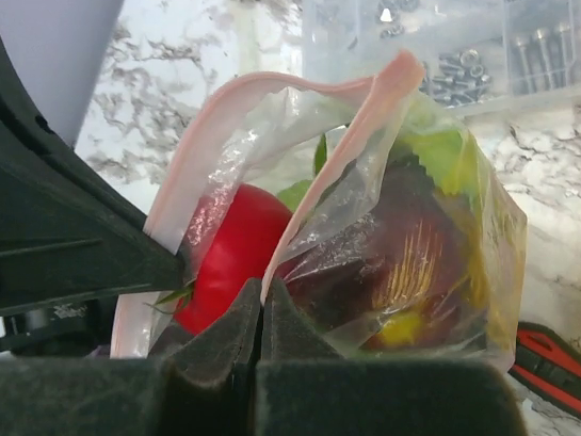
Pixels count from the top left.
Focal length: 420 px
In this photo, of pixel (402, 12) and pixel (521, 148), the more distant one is pixel (402, 12).
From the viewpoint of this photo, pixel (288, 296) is 12.4 cm away.
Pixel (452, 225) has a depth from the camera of 17.9 cm.
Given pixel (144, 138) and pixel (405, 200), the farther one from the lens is pixel (144, 138).
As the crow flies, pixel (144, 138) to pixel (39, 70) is 20.4 cm.
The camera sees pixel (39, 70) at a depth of 57.6 cm.
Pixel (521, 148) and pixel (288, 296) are 25.6 cm apart.
